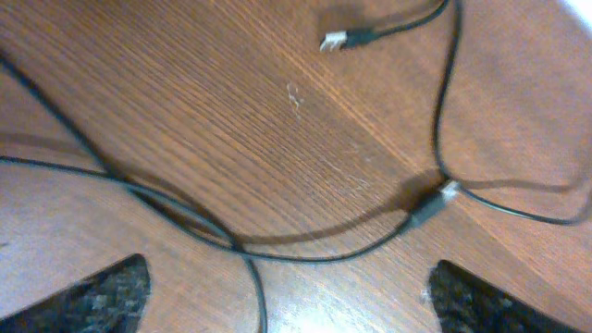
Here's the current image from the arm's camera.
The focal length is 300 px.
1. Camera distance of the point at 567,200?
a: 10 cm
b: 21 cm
b
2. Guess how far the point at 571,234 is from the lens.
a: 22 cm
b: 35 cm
a
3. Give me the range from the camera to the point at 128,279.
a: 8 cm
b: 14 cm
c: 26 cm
a
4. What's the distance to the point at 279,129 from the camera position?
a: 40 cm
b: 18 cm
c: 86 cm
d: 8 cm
b
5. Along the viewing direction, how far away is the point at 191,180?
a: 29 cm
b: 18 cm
b
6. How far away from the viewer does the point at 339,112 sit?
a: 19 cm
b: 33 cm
a
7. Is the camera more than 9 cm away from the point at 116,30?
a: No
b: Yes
b
